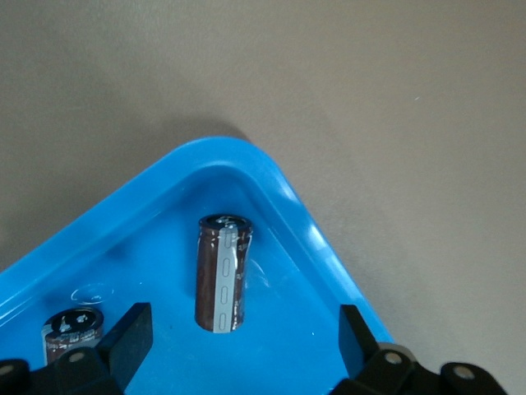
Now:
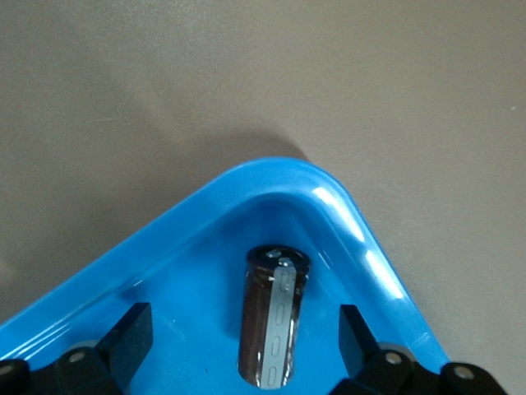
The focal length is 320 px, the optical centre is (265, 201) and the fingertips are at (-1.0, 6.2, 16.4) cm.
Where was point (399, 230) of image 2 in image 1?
[331, 200]
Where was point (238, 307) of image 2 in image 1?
[194, 267]
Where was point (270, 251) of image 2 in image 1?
[219, 218]
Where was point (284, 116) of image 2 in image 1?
[229, 105]
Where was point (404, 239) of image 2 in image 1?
[336, 208]
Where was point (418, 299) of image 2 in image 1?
[351, 261]
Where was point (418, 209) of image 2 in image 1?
[345, 183]
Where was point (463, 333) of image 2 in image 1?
[390, 289]
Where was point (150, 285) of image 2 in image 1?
[118, 250]
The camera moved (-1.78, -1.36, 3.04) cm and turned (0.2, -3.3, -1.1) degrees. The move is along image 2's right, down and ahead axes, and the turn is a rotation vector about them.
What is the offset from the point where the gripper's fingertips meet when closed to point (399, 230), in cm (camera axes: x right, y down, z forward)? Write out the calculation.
Match in image 1: (331, 200)
Lens distortion: small
With the camera's turn undone = (331, 200) rotated by (-0.2, 3.3, 1.1) degrees = (350, 203)
Parallax in x = 350 - 399 = -49 px
Pixels from centre = 350 - 265 = 85 px
Depth = (focal length * move right - pixels from centre * move ahead) / parallax = (320 * (-1.78) - 85 * 3.04) / (-49) = (-569.6 - 258.4) / (-49) = -828 / (-49) = 16.9 cm
Right of the camera = (x - centre x) * depth / focal length = (399 - 265) * 16.9 / 320 = 7.1 cm
Down from the camera = (y - centre y) * depth / focal length = (230 - 201) * 16.9 / 320 = 1.5 cm
Offset = (right, down, depth) - fingertips = (7.1, 1.5, 16.9) - (-1.0, 6.2, 16.4) = (8.1, -4.7, 0.5) cm
Between the fingers? no
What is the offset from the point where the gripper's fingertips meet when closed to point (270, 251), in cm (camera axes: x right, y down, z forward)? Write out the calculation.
Match in image 1: (219, 218)
Lens distortion: small
With the camera's turn undone = (219, 218) rotated by (-0.2, 3.3, 1.1) degrees = (237, 218)
Parallax in x = 237 - 270 = -33 px
Pixels from centre = 237 - 265 = -28 px
Depth = (focal length * move right - pixels from centre * move ahead) / parallax = (320 * (-1.78) - (-28) * 3.04) / (-33) = (-569.6 - (-85.12)) / (-33) = -484.48 / (-33) = 14.7 cm
Right of the camera = (x - centre x) * depth / focal length = (270 - 265) * 14.7 / 320 = 0.2 cm
Down from the camera = (y - centre y) * depth / focal length = (251 - 201) * 14.7 / 320 = 2.3 cm
Offset = (right, down, depth) - fingertips = (0.2, 2.3, 14.7) - (-1.0, 6.2, 16.4) = (1.2, -3.9, -1.7) cm
Between the fingers? no
